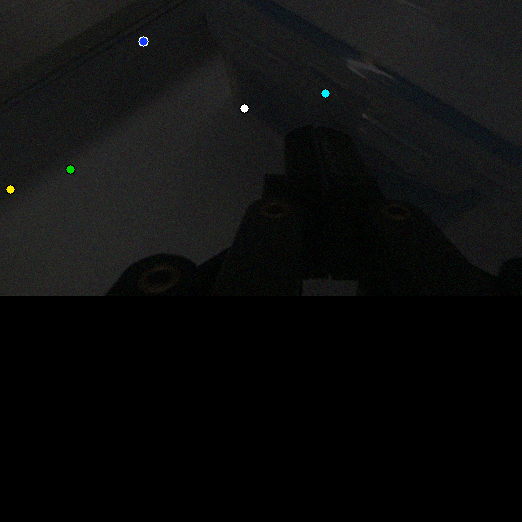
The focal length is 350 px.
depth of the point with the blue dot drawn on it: 0.19 m
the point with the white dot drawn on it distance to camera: 0.16 m
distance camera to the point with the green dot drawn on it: 0.15 m
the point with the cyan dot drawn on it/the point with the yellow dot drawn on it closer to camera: the point with the cyan dot drawn on it
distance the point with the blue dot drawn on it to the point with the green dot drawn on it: 0.07 m
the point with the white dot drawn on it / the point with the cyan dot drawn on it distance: 0.06 m
